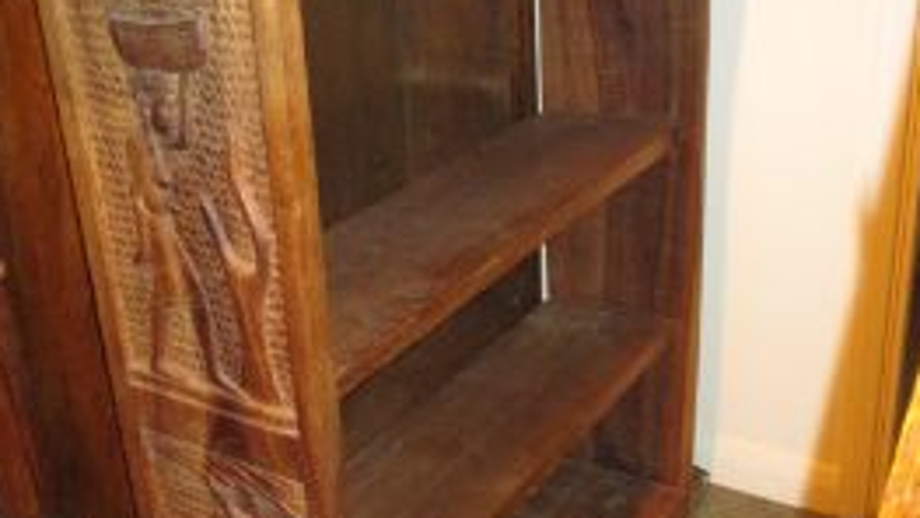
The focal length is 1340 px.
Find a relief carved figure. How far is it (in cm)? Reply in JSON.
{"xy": [159, 215], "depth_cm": 133.9}
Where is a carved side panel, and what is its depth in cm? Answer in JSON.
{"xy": [190, 292], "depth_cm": 135.8}
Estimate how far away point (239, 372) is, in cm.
136.3
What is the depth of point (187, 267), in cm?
134.8
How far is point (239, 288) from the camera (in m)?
1.313
